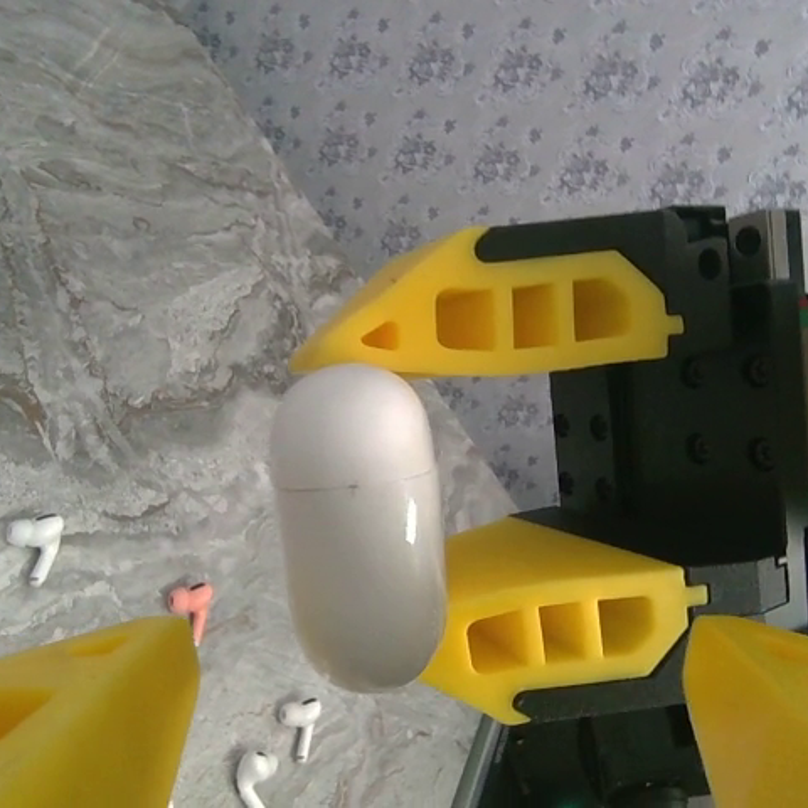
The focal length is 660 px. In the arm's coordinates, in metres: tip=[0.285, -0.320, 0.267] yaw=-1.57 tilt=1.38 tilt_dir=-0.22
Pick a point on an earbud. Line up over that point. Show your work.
Earbud: at (297, 714)
Spot straight below the gripper: (426, 659)
Gap right in the picture ≈ 0.159 m (as if seen from straight overhead; perspective puts the point's pixel left of the landing spot)
Gap up in the picture ≈ 0.109 m (as if seen from straight overhead; perspective puts the point's pixel below the landing spot)
Picture right, in the arm's axes = (cos(yaw), sin(yaw)) = (cos(-1.57), sin(-1.57)) = (0.001, -1.000)
Picture up, in the arm's axes = (-sin(yaw), cos(yaw)) = (1.000, 0.001)
Move = gap right × picture right + gap up × picture up = 0.159 × (0.001, -1.000) + 0.109 × (1.000, 0.001) = (0.109, -0.159) m
Target = tip + move = (0.285, -0.320) + (0.109, -0.159) = (0.394, -0.479) m
Distance to move = √(0.109² + (-0.159)²) = 0.193 m
Lined up before the move (within 0.02 m)? 0.193 ≥ 0.02, so no
